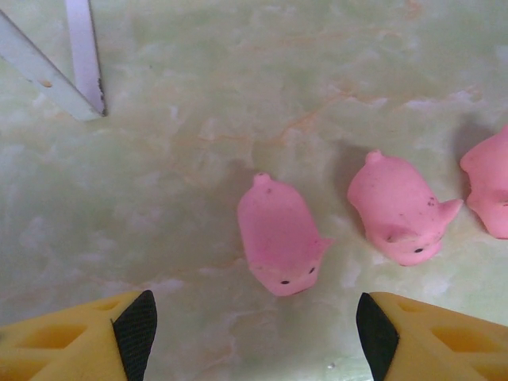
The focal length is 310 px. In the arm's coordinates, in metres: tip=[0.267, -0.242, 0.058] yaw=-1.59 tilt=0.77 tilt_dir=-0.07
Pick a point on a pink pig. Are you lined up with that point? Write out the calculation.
Pink pig: at (405, 218)
Where the gripper would land if it went straight down: (252, 282)
Error right in the picture ≈ 0.058 m
Error up in the picture ≈ 0.025 m
Picture right, in the arm's axes = (cos(yaw), sin(yaw)) = (cos(-1.59), sin(-1.59)) = (-0.019, -1.000)
Picture up, in the arm's axes = (-sin(yaw), cos(yaw)) = (1.000, -0.019)
Move = error right × picture right + error up × picture up = 0.058 × (-0.019, -1.000) + 0.025 × (1.000, -0.019) = (0.024, -0.058) m
Target = tip + move = (0.267, -0.242) + (0.024, -0.058) = (0.291, -0.300) m
Length of the move = √(0.024² + (-0.058)²) = 0.063 m
Lined up (within 0.02 m)? 0.063 ≥ 0.02, so no
